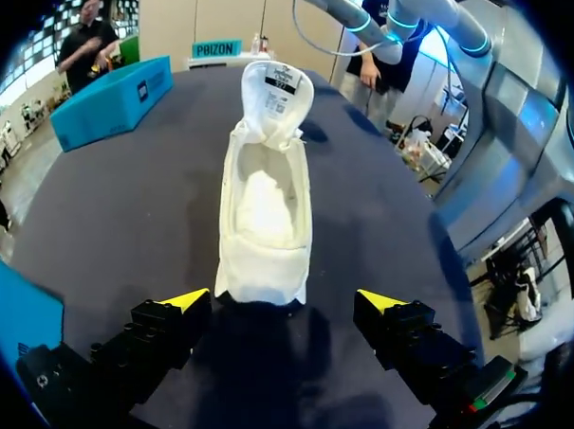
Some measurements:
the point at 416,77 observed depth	1.66 metres
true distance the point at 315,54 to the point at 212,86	1.69 metres
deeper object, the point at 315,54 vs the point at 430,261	the point at 315,54
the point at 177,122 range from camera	0.38 metres
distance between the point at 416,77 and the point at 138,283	2.94 metres
